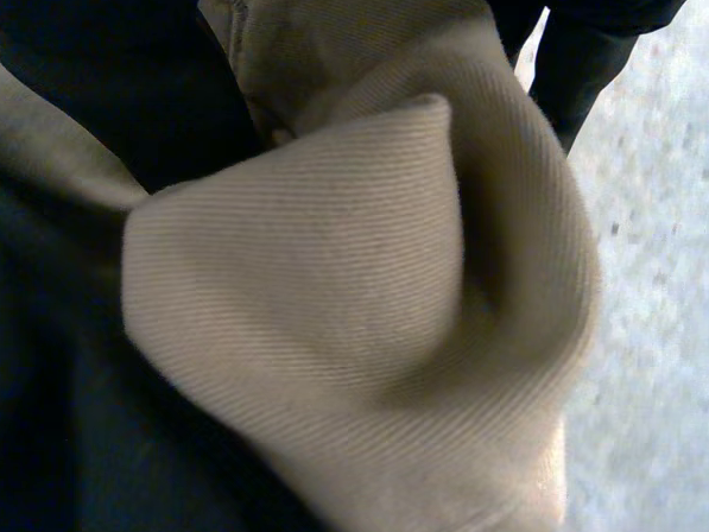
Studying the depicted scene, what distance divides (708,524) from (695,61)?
44.8 centimetres

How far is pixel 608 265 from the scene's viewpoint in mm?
456

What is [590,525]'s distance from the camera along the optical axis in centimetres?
41.7

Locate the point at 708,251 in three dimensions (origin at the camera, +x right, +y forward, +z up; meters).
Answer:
(0.342, 0.455, 0.014)

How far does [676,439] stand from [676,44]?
399 mm

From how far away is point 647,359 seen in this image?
0.440 m

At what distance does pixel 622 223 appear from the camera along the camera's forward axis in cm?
46.3

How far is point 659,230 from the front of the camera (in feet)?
1.511

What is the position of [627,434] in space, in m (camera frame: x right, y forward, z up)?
(0.250, 0.429, -0.154)

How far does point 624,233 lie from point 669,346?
11.3cm

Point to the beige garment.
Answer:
[360, 296]

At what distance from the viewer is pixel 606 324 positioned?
44.6cm

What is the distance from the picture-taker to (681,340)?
441 mm

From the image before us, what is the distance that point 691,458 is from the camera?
42.3 centimetres

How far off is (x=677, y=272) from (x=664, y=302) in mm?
32
